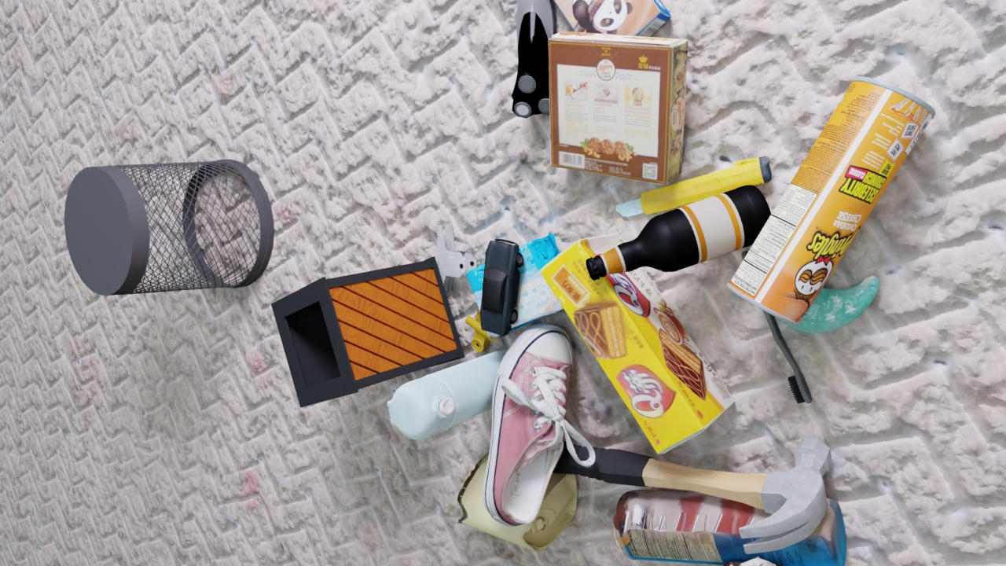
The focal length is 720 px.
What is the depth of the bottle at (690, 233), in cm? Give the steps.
Opposite edges: (586, 269), (769, 207)
Actual span parallel to the image plane ≈ 19.3 cm
Span in pixels = √((769 - 586)² + (269 - 207)²) = 193 px
Depth = focal length · actual span / span in pixels = 720 · 19.3 / 193 = 72.0 cm
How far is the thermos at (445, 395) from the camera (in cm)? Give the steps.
Opposite edges: (387, 402), (502, 358)
Actual span parallel to the image plane ≈ 14.6 cm
Span in pixels = √((502 - 387)² + (402 - 358)²) = 123 px
Depth = focal length · actual span / span in pixels = 720 · 14.6 / 123 = 85.5 cm
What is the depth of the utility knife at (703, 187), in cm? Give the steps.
Opposite edges: (616, 210), (769, 165)
Actual span parallel to the image plane ≈ 17.2 cm
Span in pixels = √((769 - 616)² + (210 - 165)²) = 159 px
Depth = focal length · actual span / span in pixels = 720 · 17.2 / 159 = 77.9 cm
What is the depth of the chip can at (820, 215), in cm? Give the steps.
Opposite edges: (901, 90), (762, 309)
Actual span parallel to the image plane ≈ 23.7 cm
Span in pixels = √((901 - 762)² + (309 - 90)²) = 259 px
Depth = focal length · actual span / span in pixels = 720 · 23.7 / 259 = 65.9 cm
